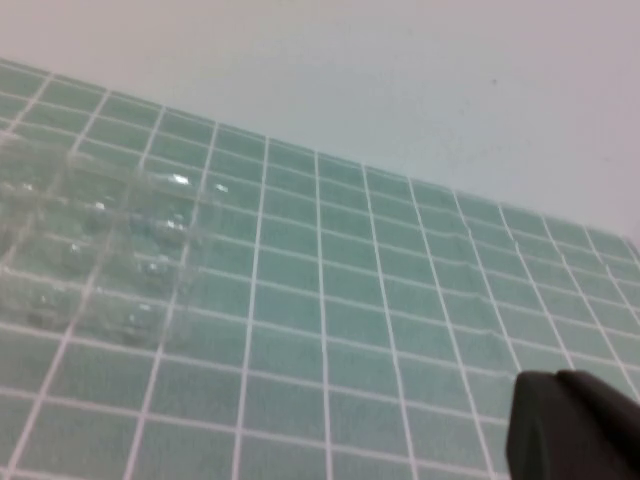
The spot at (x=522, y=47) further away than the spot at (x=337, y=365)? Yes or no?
yes

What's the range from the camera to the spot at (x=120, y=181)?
approximately 422mm

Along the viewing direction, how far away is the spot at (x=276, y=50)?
approximately 485mm

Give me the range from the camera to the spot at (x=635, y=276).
approximately 562mm

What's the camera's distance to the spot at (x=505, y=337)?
approximately 432mm

